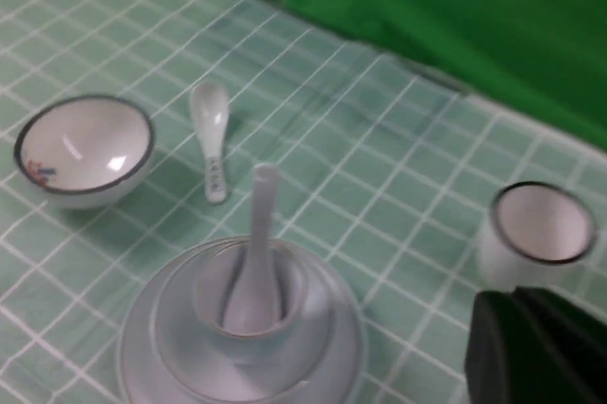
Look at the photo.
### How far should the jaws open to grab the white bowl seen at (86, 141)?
About 11.1 centimetres.

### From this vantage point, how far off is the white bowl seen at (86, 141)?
About 52.8 centimetres.

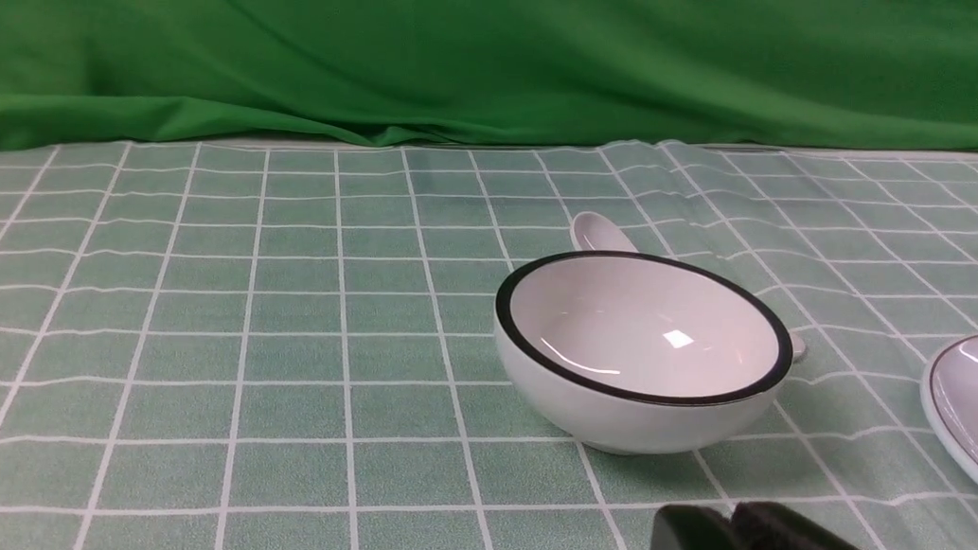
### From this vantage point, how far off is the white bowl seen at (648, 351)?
About 36.5 centimetres.

